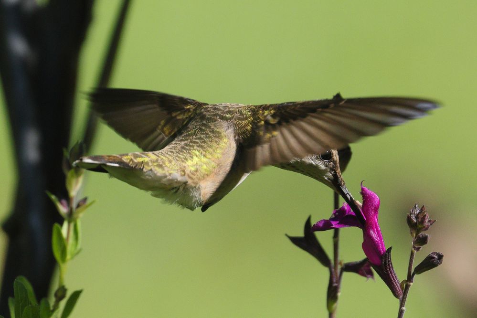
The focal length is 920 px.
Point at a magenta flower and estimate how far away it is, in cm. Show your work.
Position in the image: (368, 237)
Opposite edges: (345, 203), (402, 295)
Apparent span = √((402 − 345)² + (295 − 203)²) = 108 px
Real span ≈ 2.7 cm
Depth = focal length × real span ÷ apparent span = 920 × 2.7 ÷ 108 = 23.0 cm
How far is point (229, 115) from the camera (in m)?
0.273
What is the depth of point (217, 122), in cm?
27.3
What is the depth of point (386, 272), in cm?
21.8
